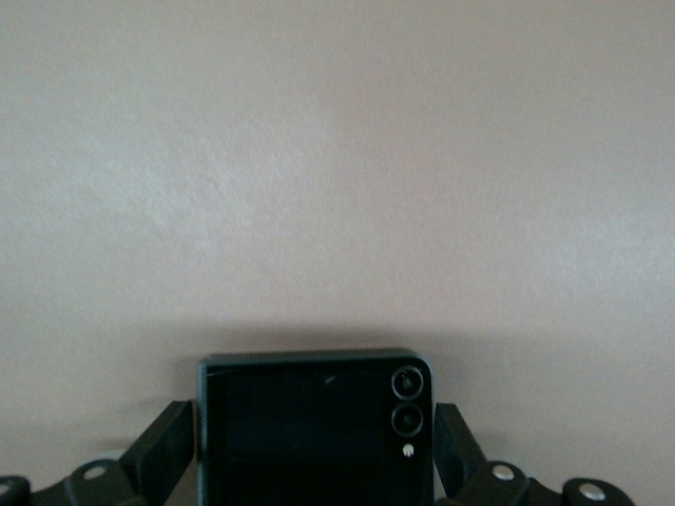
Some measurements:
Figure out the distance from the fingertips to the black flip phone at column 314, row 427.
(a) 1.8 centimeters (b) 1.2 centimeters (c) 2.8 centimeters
(c) 2.8 centimeters
